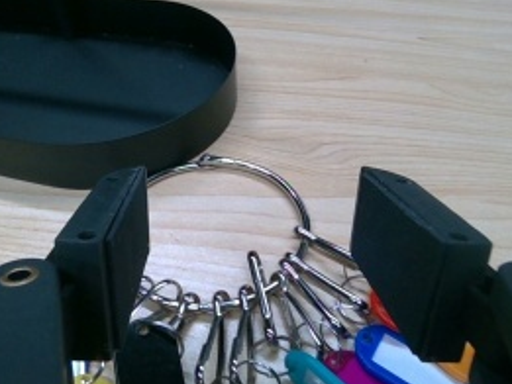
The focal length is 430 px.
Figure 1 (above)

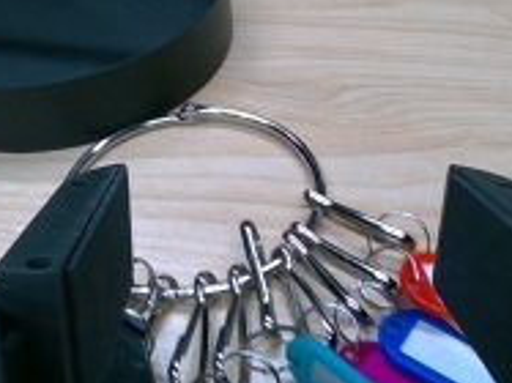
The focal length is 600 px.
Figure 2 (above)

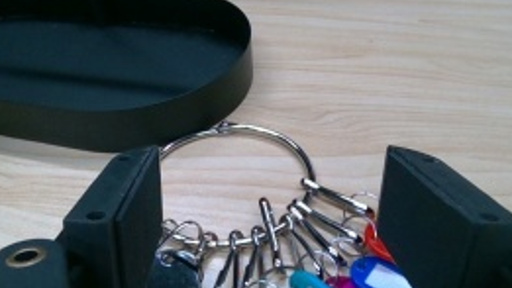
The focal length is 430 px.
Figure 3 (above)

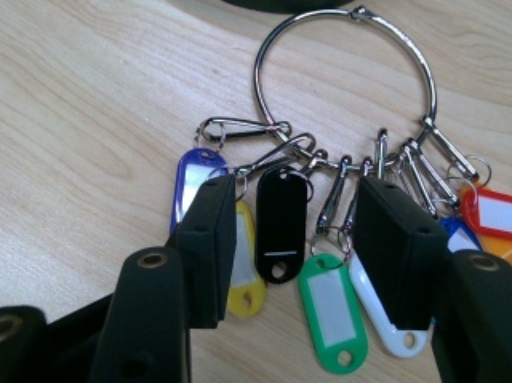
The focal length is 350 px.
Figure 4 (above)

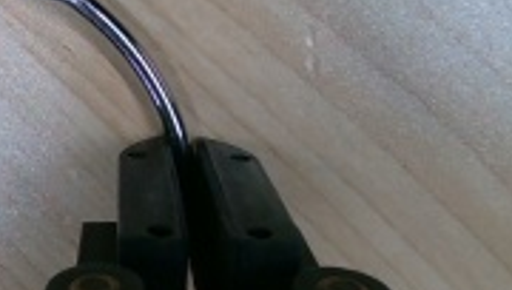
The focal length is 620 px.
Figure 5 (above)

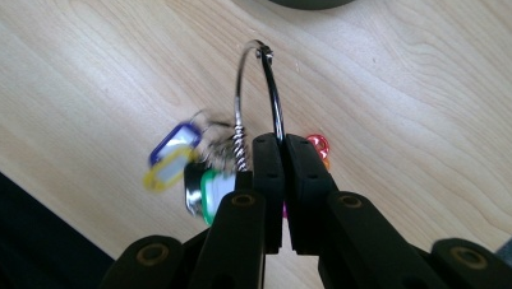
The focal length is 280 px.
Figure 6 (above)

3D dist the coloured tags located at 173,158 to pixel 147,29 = 96 mm
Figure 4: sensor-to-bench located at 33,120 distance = 148 mm
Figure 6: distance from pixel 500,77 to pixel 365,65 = 105 mm
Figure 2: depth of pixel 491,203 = 91 mm
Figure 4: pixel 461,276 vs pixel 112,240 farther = pixel 112,240
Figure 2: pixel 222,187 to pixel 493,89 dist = 115 mm
